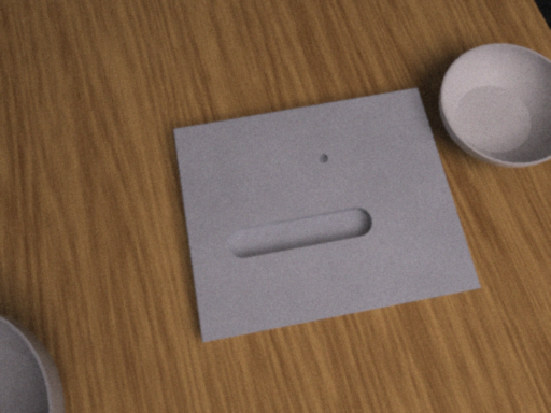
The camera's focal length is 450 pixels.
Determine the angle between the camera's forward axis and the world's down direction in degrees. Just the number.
17

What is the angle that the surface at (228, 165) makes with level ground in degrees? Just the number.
0

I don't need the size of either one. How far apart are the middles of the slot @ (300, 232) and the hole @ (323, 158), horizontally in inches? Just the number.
2.4

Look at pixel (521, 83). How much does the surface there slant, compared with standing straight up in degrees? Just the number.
53

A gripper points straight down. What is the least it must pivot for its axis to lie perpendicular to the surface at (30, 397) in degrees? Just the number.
0

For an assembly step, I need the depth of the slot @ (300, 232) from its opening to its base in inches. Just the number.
0.3

